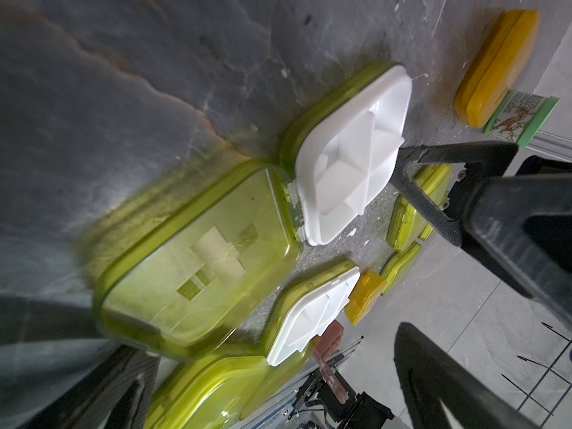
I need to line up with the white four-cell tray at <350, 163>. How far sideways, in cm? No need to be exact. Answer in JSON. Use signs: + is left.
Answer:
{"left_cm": -3}
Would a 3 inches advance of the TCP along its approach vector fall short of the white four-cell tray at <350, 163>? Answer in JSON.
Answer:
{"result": false}
